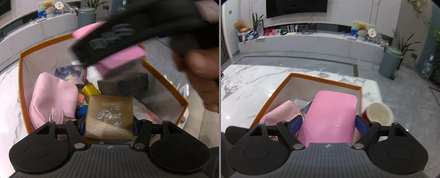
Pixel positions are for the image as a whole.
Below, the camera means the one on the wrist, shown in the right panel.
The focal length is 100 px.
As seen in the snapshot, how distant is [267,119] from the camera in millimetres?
189

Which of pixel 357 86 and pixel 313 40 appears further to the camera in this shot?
pixel 313 40

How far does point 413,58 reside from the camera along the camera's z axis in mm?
1485

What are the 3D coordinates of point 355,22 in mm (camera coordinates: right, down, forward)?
(425, -1129, 1329)

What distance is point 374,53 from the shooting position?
141.5 centimetres

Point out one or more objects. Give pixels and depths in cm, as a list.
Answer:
- orange-rimmed box (325, 81): 28.2 cm
- bright pink flat case (330, 115): 12.1 cm
- white marble table (248, 85): 40.5 cm
- long low cabinet (310, 44): 150.8 cm
- grey bin (389, 63): 111.3 cm

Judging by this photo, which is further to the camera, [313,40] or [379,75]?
[313,40]

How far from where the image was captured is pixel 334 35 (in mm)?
1485

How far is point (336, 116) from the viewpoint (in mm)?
119

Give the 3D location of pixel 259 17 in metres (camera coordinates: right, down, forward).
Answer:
(-1.476, -1.584, 1.333)

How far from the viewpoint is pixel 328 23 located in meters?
1.447

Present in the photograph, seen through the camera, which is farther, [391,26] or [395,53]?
[391,26]

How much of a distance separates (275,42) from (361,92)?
1.931m

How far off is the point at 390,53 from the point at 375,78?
1.282 feet

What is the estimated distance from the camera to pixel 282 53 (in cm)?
159.4

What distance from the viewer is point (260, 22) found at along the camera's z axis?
144.1 cm

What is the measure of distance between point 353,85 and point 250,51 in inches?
102.49

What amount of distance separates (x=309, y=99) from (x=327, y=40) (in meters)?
1.358
